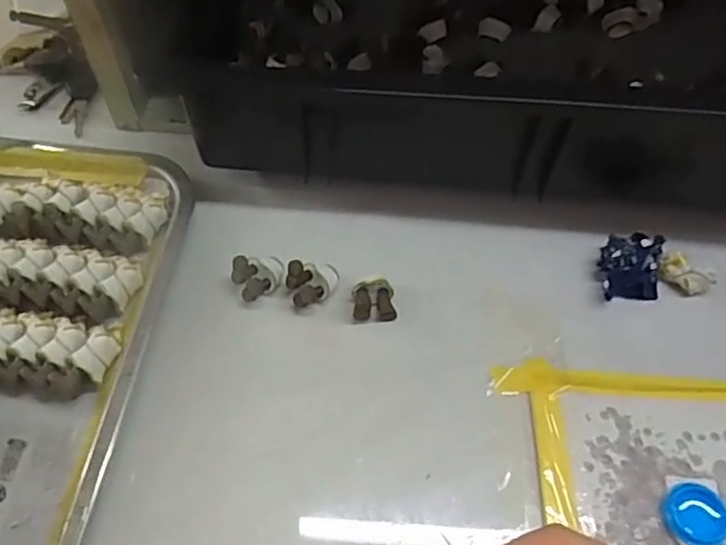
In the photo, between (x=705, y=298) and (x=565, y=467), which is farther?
(x=705, y=298)

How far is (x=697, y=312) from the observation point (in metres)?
0.40

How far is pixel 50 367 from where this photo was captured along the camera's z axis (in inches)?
13.20

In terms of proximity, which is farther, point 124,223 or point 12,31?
point 12,31

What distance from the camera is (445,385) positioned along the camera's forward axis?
36.6 cm

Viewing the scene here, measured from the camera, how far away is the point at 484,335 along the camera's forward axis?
38.3 centimetres

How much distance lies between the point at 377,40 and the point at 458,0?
0.237 feet

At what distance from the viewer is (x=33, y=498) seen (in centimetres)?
32.0

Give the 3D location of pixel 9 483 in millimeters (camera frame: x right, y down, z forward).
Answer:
(-183, 109, 324)

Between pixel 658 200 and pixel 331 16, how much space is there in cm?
25.4

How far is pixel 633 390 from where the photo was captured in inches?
14.32

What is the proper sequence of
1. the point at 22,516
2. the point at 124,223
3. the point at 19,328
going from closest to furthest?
the point at 22,516 → the point at 19,328 → the point at 124,223

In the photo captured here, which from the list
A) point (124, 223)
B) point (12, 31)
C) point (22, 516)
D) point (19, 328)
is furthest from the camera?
point (12, 31)

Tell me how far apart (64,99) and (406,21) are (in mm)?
258

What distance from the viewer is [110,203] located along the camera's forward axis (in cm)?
39.5

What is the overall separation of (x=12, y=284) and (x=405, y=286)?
0.753ft

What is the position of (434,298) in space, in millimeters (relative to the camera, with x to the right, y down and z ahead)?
(41, 15, 388)

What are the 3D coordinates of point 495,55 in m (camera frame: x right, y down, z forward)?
(0.088, -0.146, 0.453)

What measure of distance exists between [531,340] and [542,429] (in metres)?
0.05

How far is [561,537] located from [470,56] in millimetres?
309

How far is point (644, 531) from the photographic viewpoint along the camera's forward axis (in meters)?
0.32

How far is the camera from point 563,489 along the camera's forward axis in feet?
1.09

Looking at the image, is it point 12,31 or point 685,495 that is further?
point 12,31
